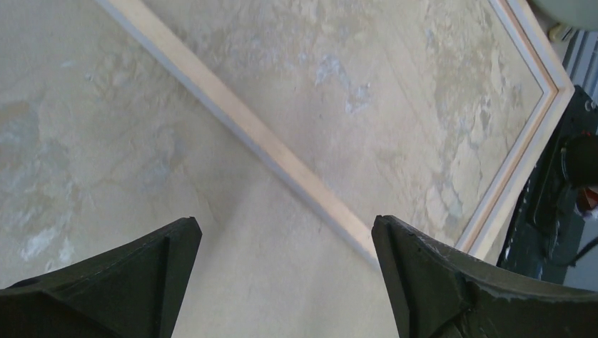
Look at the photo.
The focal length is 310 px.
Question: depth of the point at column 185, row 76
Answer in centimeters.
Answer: Approximately 21.1 cm

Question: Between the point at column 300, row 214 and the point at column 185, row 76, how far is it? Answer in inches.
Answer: Approximately 5.2 in

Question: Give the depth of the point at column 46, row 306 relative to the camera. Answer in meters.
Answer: Approximately 0.062 m

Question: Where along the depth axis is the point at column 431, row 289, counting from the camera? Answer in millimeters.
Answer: Approximately 91 mm

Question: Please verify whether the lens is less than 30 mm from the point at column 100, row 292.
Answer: No

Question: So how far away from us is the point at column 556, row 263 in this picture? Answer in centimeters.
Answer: Approximately 37.1 cm

